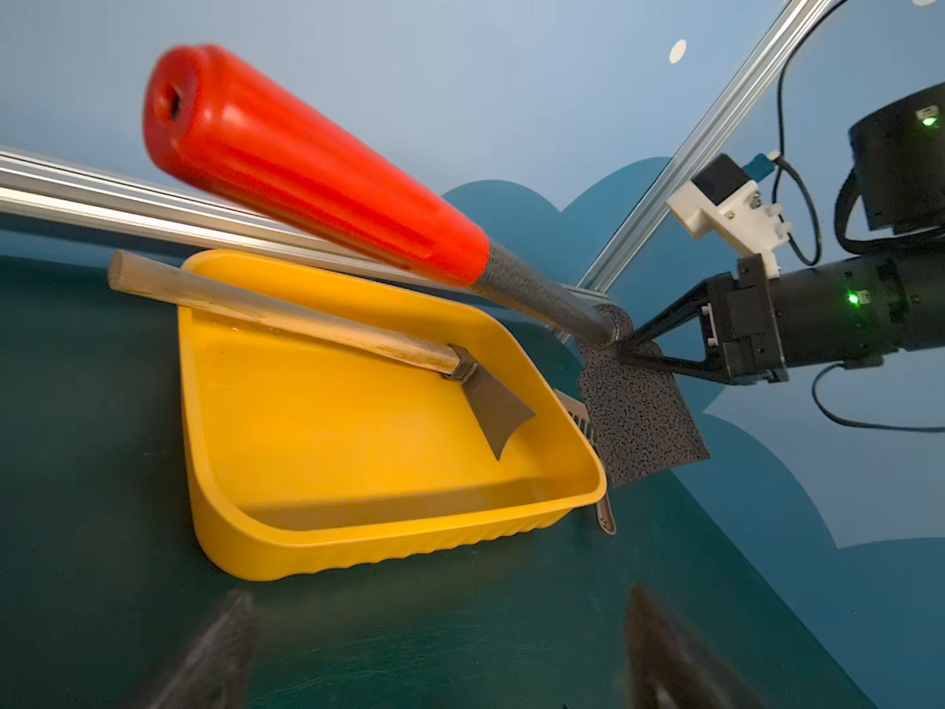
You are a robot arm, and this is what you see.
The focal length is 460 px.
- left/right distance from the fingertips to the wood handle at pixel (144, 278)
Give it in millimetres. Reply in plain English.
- 173mm to the left to line up with the wood handle at pixel (144, 278).
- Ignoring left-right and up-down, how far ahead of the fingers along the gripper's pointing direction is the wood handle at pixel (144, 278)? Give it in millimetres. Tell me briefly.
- Around 193mm to go.
